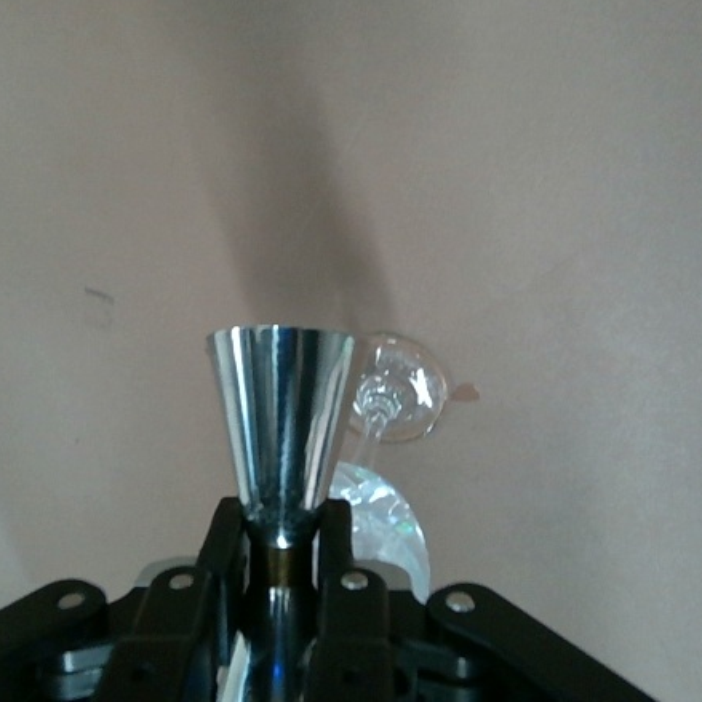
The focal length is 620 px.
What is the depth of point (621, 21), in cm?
25.4
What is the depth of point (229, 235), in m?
0.340
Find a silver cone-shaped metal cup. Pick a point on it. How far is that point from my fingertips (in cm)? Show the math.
Where the fingertips would meet: pixel (282, 559), depth ≈ 16.4 cm
Silver cone-shaped metal cup: pixel (287, 381), depth ≈ 14.6 cm
Forward = object depth − fingertip depth = 14.6 − 16.4 = -1.8 cm
Right of the fingertips ≈ 0.2 cm
Down from the fingertips ≈ -4.9 cm
Distance = √(forward² + right² + down²) = √((-1.8)² + 0.2² + (-4.9)²) = 5.2 cm
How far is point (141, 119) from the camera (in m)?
0.325
